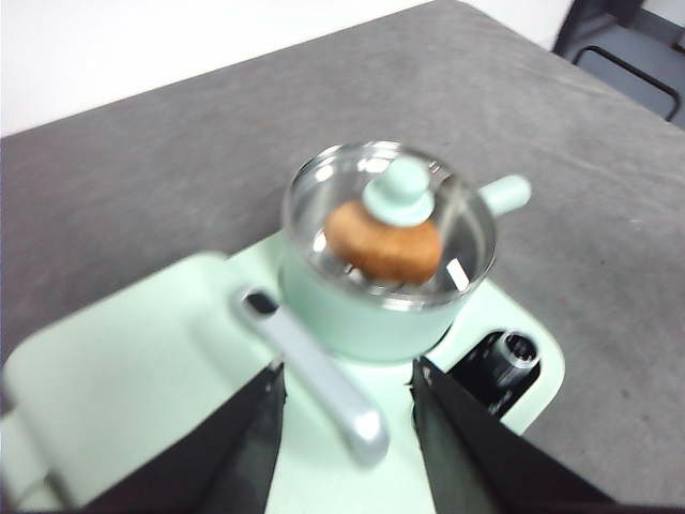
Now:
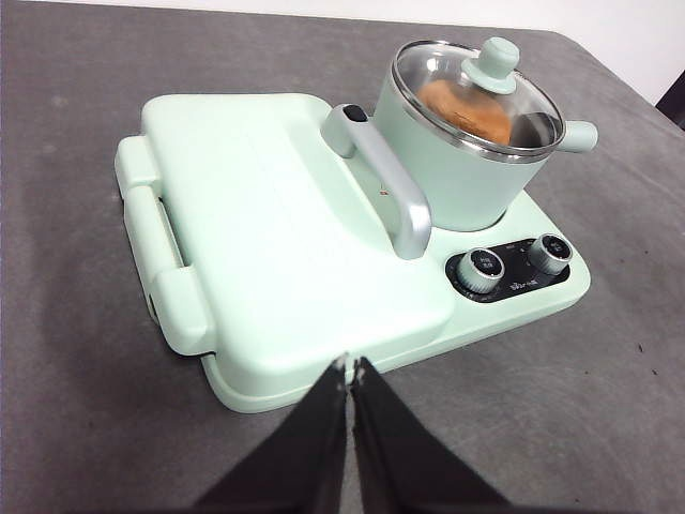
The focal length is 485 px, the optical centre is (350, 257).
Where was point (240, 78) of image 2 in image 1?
[116, 209]
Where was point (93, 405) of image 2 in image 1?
out of view
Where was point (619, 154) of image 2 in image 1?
[546, 142]
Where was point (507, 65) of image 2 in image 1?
[417, 194]
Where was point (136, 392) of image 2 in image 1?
out of view
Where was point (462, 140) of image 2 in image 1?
[393, 302]
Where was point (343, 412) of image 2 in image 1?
on the gripper
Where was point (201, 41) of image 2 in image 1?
[57, 171]
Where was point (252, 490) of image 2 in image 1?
on the gripper
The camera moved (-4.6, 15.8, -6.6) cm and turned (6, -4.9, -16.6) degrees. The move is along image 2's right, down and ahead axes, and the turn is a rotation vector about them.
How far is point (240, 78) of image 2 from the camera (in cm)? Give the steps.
Same point in image 1: (116, 209)
Lens distortion: small
With the camera's turn undone = (116, 209) rotated by (-6, 4.9, 16.6) degrees = (182, 204)
Disparity in y = 204 − 78 = 126 px
Pixels from centre = 204 − 257 = -53 px
Depth = (focal length × move down − pixels from centre × move ahead) / disparity = (485 × 15.8 − (-53) × (-6.6)) / 126 = (7663 − 349.8) / 126 = 7313.2 / 126 = 58.0 cm
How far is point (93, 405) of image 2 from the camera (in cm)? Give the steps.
Same point in image 1: out of view, so can't triangulate
Estimated depth ≈ 30.8 cm
